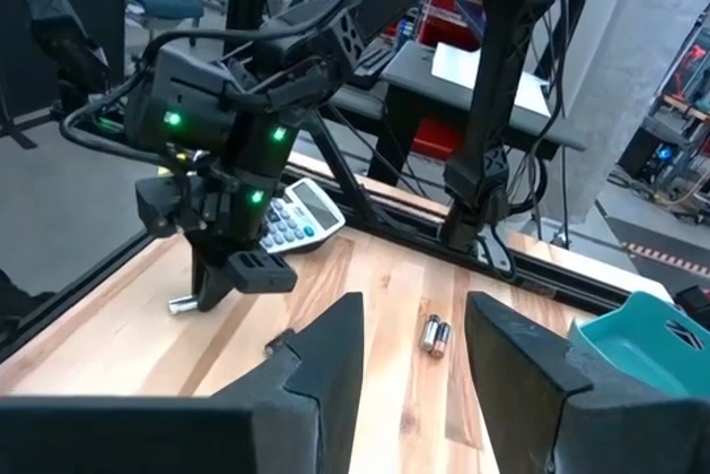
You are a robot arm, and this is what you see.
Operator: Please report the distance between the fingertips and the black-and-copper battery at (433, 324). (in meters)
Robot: 0.398 m.
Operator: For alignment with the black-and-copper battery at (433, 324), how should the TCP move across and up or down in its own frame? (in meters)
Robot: 0.058 m to the right, then 0.211 m down.
